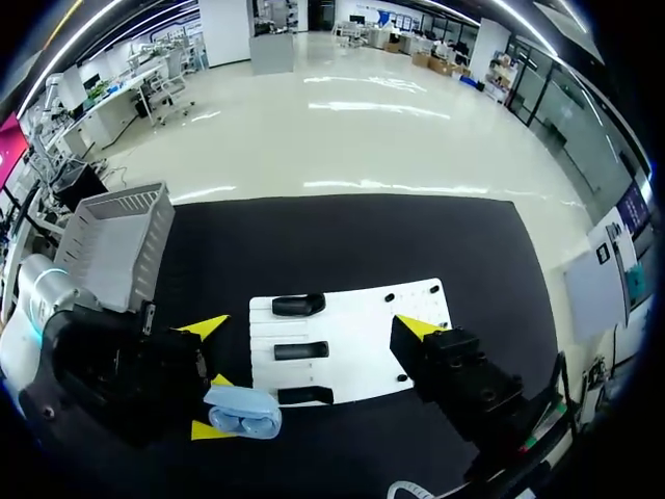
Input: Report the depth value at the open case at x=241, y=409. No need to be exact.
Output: ~10cm
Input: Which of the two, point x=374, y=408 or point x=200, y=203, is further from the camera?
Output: Point x=200, y=203
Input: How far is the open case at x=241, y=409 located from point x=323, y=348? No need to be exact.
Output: ~15cm
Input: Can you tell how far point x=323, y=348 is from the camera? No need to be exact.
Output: ~24cm
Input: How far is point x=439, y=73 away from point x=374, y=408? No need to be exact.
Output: ~588cm
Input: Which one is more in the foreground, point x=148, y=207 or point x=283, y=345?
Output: Point x=283, y=345
